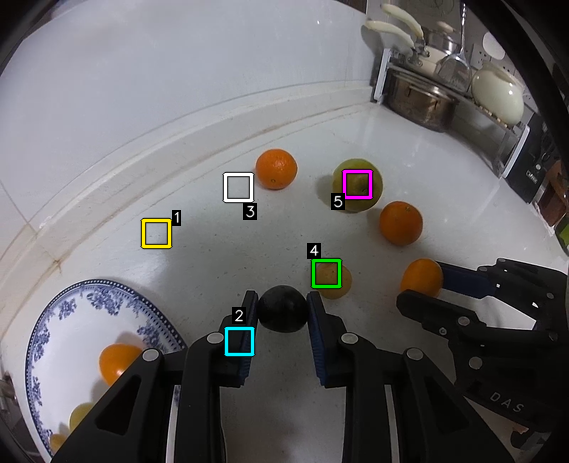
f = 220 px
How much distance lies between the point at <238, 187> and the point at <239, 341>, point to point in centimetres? 17.6
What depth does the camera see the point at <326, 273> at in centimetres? 13.9
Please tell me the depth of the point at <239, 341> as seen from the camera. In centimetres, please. 7.8
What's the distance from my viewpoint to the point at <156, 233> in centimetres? 18.2
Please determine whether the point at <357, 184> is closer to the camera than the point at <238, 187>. yep
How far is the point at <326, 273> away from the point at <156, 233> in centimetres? 15.6
